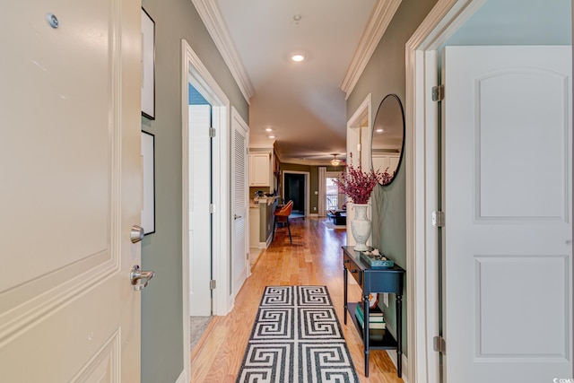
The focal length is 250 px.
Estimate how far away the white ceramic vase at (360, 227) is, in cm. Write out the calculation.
Edge pixels: (360, 204), (360, 251)
Physical size: about 37.5 cm
Size in pixels = 251 - 204 = 47 px
Depth = focal length * physical size / size in pixels = 250 * 37.5 / 47 = 199.5 cm
